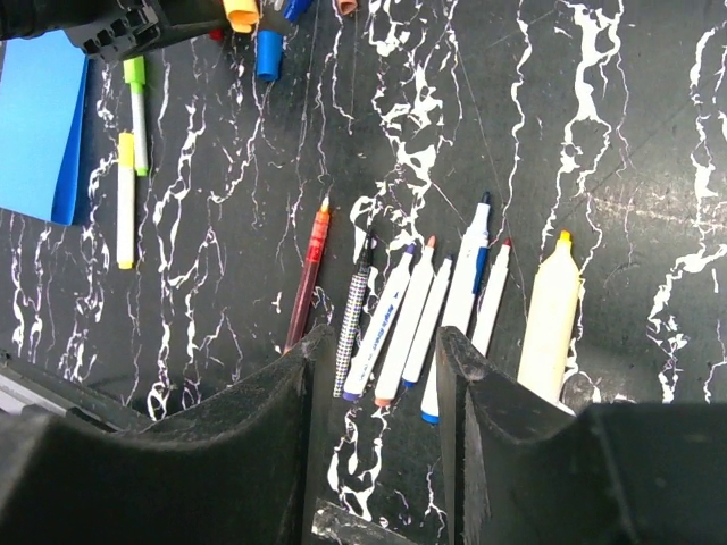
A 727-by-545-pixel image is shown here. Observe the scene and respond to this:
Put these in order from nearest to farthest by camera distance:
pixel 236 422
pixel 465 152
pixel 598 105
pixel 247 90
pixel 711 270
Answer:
pixel 236 422
pixel 711 270
pixel 598 105
pixel 465 152
pixel 247 90

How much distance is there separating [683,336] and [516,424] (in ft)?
0.674

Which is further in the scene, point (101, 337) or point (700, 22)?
point (101, 337)

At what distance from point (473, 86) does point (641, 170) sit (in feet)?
0.356

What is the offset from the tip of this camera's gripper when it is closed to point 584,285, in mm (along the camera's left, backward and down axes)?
(-112, -103, -12)

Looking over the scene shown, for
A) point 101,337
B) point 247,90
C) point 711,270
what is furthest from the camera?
point 101,337

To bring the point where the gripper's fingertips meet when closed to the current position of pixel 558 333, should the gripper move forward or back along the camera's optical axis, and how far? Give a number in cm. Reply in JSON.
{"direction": "forward", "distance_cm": 9.9}

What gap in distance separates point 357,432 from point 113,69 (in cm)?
41.2

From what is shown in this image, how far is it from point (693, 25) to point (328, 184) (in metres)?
0.229

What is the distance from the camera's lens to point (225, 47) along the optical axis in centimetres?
40.6

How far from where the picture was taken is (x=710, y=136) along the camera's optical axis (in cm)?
22.1

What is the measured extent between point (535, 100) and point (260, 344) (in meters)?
0.258

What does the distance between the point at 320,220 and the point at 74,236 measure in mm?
323

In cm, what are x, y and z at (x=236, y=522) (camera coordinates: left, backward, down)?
(1.6, -6.5, 3.3)

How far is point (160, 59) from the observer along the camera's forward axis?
1.480ft

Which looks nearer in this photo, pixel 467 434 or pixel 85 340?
pixel 467 434

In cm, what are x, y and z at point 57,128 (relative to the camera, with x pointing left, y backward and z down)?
(30.4, -52.0, -14.3)

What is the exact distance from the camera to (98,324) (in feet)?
1.656

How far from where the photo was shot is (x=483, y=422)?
0.237 feet

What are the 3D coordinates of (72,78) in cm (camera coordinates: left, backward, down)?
(28.7, -51.6, -19.2)

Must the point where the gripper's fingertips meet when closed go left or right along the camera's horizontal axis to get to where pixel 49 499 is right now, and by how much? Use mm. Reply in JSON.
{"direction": "left", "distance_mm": 29}

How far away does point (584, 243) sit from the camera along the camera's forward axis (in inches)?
9.95

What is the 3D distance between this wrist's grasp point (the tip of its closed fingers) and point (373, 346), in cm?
17.1

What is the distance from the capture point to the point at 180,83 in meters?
0.437

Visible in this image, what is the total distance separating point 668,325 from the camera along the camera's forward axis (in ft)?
0.755

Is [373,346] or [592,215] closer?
[592,215]

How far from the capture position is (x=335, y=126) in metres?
0.345
